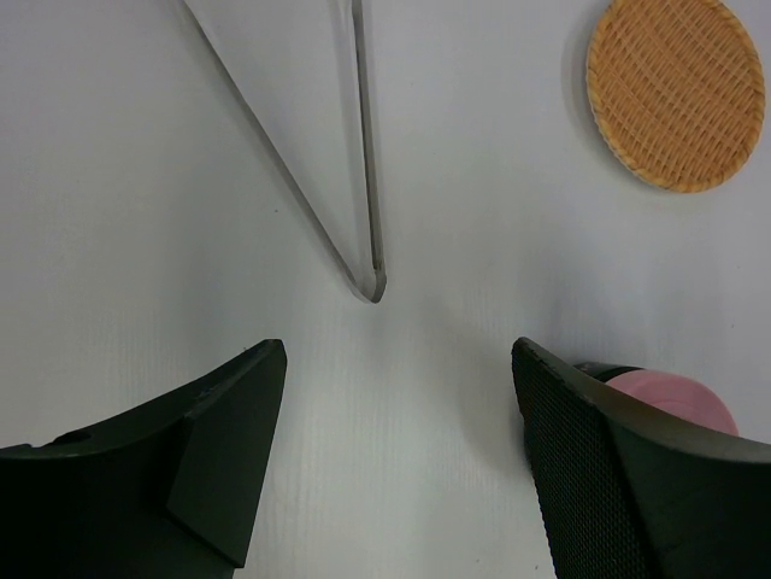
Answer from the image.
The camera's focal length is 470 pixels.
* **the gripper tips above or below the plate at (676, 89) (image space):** Below
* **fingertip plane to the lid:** 6.1 centimetres
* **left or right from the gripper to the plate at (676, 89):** Right
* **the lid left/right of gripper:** Right
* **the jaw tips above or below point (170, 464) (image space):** Above
